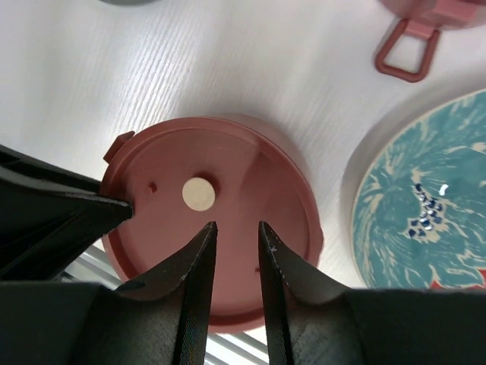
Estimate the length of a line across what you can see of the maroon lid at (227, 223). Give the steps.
Actual span ≈ 13.5 cm
Edge pixels: (117, 229), (318, 219)
Apparent span = √((318 - 117)² + (229 - 219)²) = 201 px
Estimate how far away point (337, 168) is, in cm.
25.5
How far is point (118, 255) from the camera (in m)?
0.204
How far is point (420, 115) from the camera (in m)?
0.231
